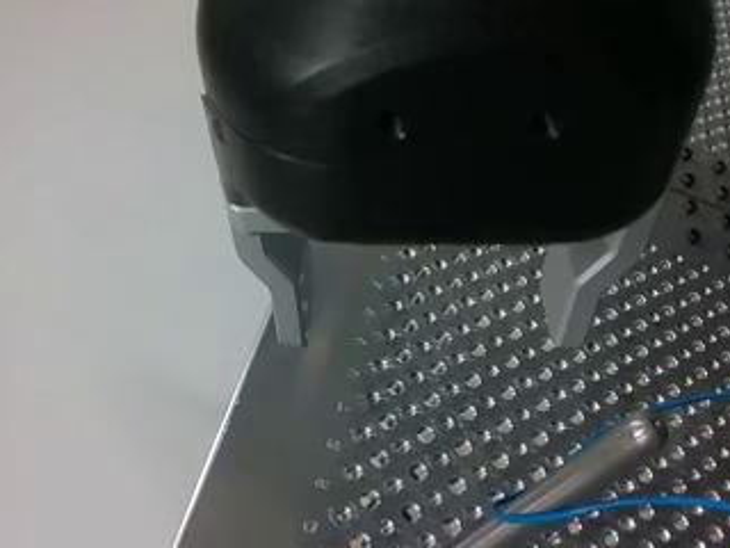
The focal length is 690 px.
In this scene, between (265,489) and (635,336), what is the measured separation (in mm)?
243

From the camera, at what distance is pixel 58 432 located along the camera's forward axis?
0.294 meters

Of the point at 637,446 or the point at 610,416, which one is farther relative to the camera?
the point at 610,416

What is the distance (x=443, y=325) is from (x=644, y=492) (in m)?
0.135

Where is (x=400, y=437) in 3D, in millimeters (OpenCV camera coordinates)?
(17, 79, 334)

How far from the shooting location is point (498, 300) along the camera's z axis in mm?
403

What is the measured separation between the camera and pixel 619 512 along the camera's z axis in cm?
34.3

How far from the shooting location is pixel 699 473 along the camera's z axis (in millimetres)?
370

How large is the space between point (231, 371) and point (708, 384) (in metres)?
0.281

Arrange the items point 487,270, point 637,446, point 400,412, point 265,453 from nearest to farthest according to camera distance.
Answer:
point 637,446, point 265,453, point 400,412, point 487,270

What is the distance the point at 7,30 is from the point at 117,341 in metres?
0.222

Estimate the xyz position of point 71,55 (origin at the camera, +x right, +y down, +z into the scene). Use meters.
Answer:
(-0.177, -0.131, 0.428)

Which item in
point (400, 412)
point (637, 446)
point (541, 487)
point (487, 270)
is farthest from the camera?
point (487, 270)

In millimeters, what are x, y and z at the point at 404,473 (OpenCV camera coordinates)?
(19, 94, 324)

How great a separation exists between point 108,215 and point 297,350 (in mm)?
123

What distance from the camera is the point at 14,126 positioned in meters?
0.383

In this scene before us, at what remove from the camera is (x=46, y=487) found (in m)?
0.280

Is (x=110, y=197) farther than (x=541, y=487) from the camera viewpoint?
Yes

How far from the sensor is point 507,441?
34.9 cm

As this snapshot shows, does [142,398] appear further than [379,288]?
No

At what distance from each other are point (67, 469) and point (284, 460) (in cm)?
9.0

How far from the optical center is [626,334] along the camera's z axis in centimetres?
41.8

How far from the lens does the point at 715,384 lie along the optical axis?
1.348 ft
